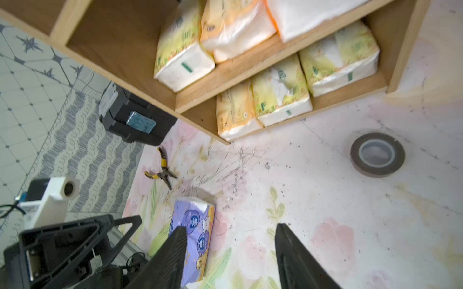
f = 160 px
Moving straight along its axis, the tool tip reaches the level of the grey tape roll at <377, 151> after 134 millimetres.
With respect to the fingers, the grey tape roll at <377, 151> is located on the right.
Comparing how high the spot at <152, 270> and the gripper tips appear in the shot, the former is lower.
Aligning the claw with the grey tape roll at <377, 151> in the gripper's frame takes 204 millimetres to the right and 24 millimetres down.
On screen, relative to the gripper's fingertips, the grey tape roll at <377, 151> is higher.
